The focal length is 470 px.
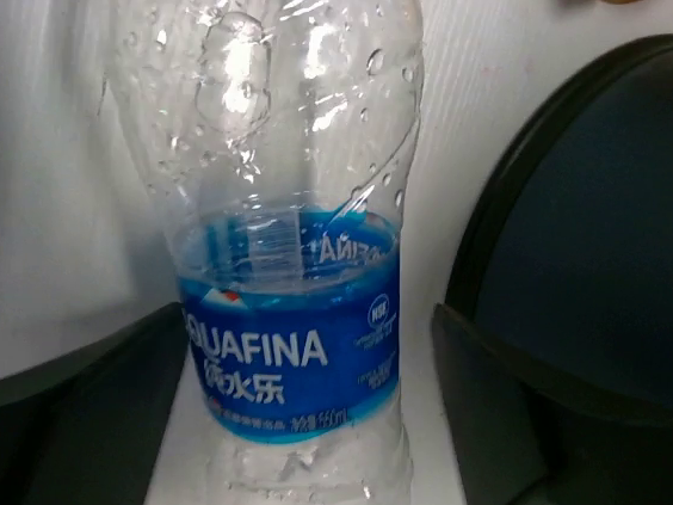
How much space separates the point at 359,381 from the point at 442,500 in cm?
18.3

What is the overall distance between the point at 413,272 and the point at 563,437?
4.73 inches

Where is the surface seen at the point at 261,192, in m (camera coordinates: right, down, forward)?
(-0.016, -0.013, 0.101)

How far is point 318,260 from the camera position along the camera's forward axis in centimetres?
9.9

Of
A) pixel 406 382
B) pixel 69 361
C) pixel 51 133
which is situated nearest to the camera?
pixel 69 361

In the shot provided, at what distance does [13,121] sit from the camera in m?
0.11

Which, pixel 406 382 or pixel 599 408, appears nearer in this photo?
pixel 599 408

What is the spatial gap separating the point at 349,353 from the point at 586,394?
0.05m

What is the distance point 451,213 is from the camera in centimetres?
18.6

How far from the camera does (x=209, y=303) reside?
0.10 metres

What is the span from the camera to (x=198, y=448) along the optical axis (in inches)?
6.62

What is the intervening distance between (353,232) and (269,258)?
0.75 inches

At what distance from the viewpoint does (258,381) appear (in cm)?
10.5

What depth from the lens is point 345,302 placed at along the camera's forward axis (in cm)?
10.2

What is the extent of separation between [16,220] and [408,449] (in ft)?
0.62

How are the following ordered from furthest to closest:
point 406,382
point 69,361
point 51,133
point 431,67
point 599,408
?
point 406,382 → point 431,67 → point 51,133 → point 69,361 → point 599,408

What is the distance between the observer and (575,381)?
89 millimetres

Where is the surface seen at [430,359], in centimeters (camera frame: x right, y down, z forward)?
(4.2, 4.8, 20.9)

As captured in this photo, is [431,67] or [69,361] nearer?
[69,361]

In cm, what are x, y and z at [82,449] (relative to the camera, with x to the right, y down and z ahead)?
(-4.8, 3.7, 8.6)

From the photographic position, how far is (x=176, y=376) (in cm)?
14.1

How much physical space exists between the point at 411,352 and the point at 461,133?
93mm
